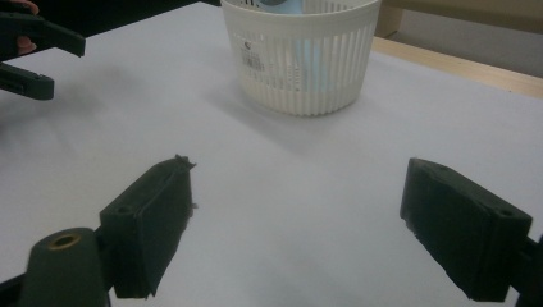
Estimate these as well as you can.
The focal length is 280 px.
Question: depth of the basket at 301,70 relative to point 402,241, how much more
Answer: Approximately 0.067 m.

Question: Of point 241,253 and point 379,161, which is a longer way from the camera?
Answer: Point 379,161.

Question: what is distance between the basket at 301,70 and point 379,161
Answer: Approximately 0.106 m.

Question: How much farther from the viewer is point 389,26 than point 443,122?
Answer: Approximately 1.672 m.

